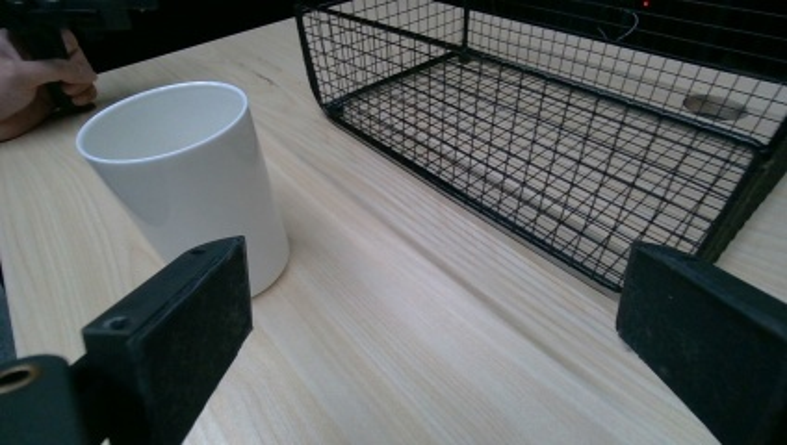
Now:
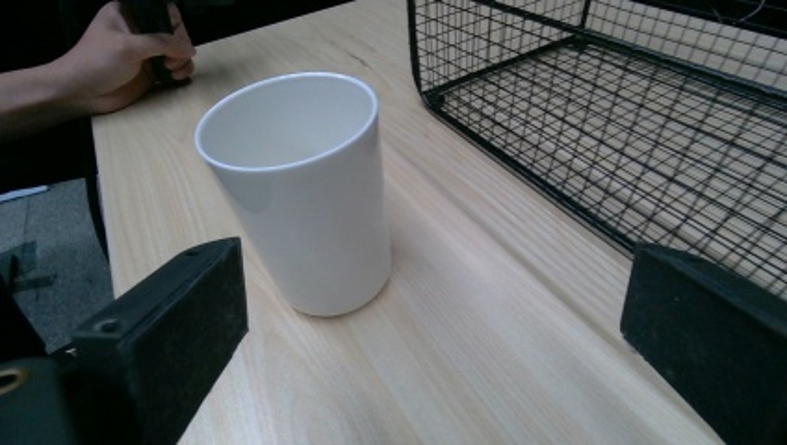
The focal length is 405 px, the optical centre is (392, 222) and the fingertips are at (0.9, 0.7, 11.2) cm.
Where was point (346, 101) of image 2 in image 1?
[224, 104]
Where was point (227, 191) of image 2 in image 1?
[117, 197]
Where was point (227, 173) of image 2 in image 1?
[108, 169]
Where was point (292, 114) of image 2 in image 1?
[179, 120]
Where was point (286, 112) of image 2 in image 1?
[174, 118]
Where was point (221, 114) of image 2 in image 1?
[106, 120]
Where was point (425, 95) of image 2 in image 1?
[326, 106]
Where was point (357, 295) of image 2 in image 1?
[257, 282]
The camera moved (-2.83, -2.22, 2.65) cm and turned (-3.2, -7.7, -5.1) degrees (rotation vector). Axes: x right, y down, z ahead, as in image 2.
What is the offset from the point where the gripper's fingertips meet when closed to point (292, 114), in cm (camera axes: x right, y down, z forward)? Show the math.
In image 1: (179, 120)
Lens distortion: small
With the camera's turn undone = (179, 120) rotated by (3.2, 7.7, 5.1) degrees = (252, 87)
Parallax in x = 252 - 292 = -40 px
Pixels from centre = 252 - 392 = -140 px
Depth = (focal length * move right - pixels from centre * move ahead) / parallax = (405 * (-2.83) - (-140) * 2.65) / (-40) = (-1146.15 - (-371)) / (-40) = -775.15 / (-40) = 19.4 cm
Right of the camera = (x - centre x) * depth / focal length = (292 - 392) * 19.4 / 405 = -4.8 cm
Down from the camera = (y - centre y) * depth / focal length = (114 - 222) * 19.4 / 405 = -5.2 cm
Offset = (right, down, depth) - fingertips = (-4.8, -5.2, 19.4) - (0.9, 0.7, 11.2) = (-5.7, -5.9, 8.2) cm
Would the fingertips close on that exact spot? no
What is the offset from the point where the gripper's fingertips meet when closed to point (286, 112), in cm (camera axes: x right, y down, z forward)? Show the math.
In image 1: (174, 118)
Lens distortion: small
With the camera's turn undone = (174, 118) rotated by (3.2, 7.7, 5.1) degrees = (247, 84)
Parallax in x = 247 - 286 = -39 px
Pixels from centre = 247 - 392 = -145 px
Depth = (focal length * move right - pixels from centre * move ahead) / parallax = (405 * (-2.83) - (-145) * 2.65) / (-39) = (-1146.15 - (-384.25)) / (-39) = -761.9 / (-39) = 19.5 cm
Right of the camera = (x - centre x) * depth / focal length = (286 - 392) * 19.5 / 405 = -5.1 cm
Down from the camera = (y - centre y) * depth / focal length = (112 - 222) * 19.5 / 405 = -5.3 cm
Offset = (right, down, depth) - fingertips = (-5.1, -5.3, 19.5) - (0.9, 0.7, 11.2) = (-6.0, -6.0, 8.3) cm
Would the fingertips close on that exact spot? no
